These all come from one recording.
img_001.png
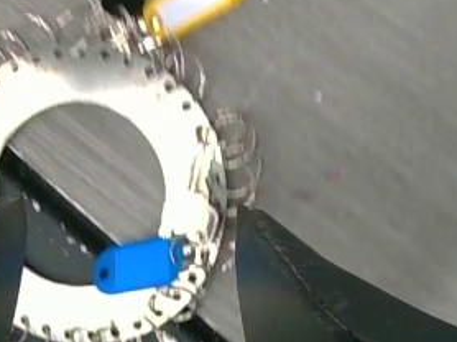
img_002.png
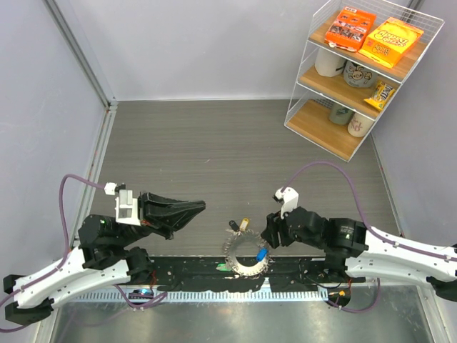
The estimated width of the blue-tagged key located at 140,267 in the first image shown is 2.1 cm.
